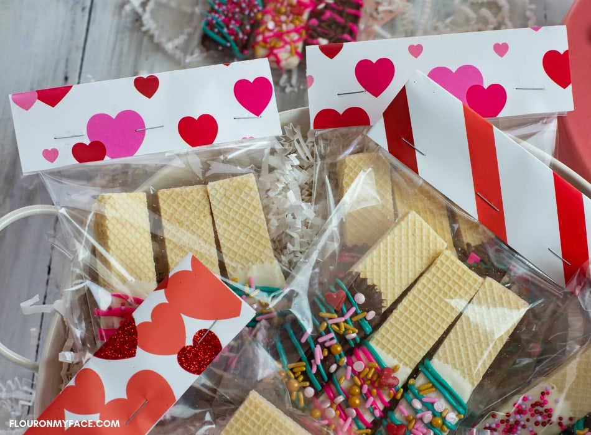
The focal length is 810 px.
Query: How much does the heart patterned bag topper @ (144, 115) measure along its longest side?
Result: 13.0 cm
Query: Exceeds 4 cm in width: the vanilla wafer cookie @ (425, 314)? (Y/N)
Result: N
